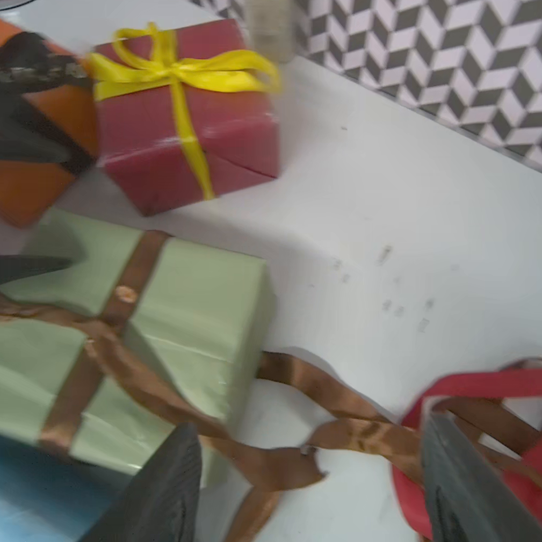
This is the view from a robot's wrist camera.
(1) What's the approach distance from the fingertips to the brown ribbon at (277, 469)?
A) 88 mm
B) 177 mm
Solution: A
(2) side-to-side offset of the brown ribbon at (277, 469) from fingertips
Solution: left by 2 mm
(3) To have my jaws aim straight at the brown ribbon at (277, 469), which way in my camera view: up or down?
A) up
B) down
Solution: B
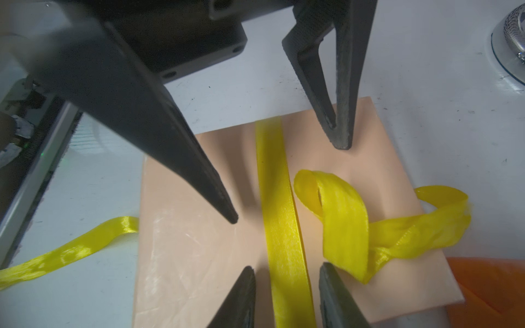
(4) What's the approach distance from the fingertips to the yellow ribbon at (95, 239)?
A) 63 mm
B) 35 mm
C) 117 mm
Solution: A
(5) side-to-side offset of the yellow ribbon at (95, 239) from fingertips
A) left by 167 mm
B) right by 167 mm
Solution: A
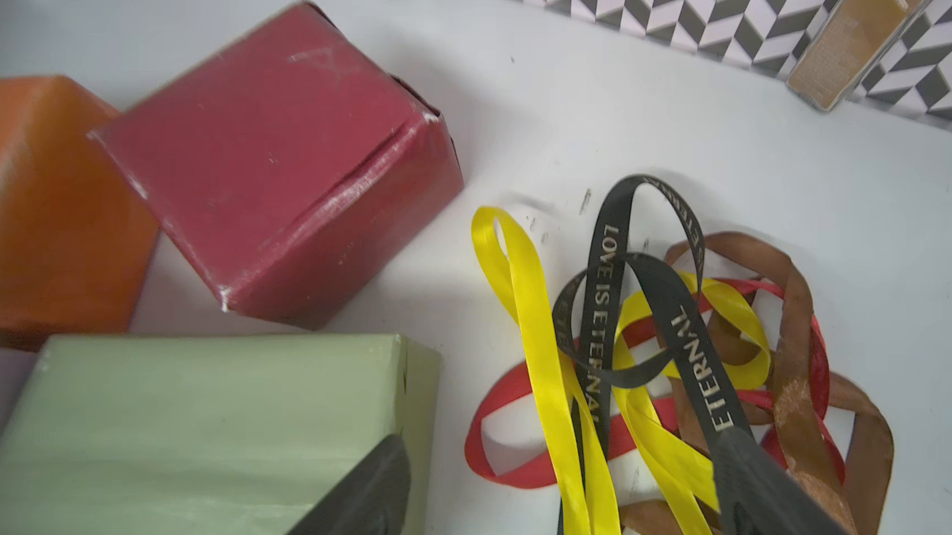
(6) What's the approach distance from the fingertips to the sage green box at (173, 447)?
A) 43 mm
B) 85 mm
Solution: A
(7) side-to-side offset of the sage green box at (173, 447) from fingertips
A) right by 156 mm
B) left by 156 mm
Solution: B
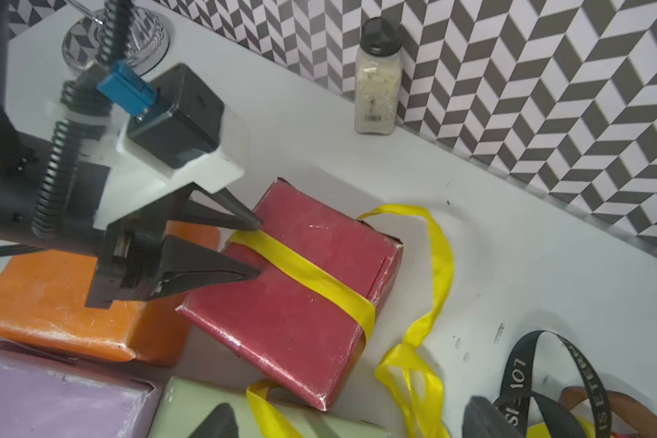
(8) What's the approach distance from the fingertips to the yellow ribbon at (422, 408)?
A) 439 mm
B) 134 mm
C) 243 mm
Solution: B
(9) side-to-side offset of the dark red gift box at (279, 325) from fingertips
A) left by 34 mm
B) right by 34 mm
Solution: A
